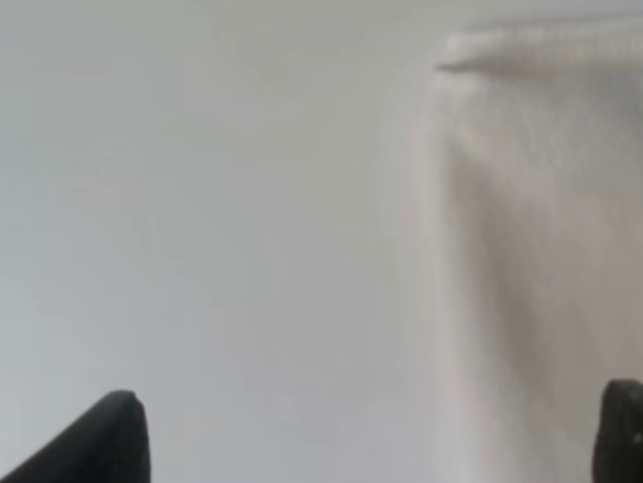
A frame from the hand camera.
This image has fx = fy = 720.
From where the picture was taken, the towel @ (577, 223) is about 226 millimetres away.
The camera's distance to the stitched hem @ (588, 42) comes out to 235 millimetres.
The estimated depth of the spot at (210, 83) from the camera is 251 millimetres.
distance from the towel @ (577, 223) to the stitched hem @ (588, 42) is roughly 60 millimetres
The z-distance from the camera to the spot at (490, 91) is 235 millimetres.
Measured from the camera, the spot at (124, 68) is 255 millimetres away.
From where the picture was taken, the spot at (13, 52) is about 260 millimetres away.
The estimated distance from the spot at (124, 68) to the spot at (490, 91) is 126 millimetres.
